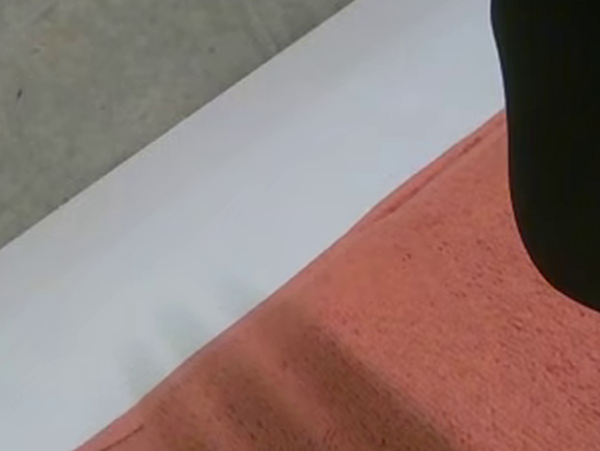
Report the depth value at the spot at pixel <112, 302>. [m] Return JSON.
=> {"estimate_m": 0.441}
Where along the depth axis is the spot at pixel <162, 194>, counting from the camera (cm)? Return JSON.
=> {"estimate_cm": 54.5}
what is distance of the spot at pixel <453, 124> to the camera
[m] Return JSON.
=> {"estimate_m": 0.415}
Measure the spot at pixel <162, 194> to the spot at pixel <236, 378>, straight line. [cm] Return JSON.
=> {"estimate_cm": 24.7}
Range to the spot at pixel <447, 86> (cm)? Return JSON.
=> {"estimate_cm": 45.6}
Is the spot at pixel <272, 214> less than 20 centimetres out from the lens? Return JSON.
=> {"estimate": false}
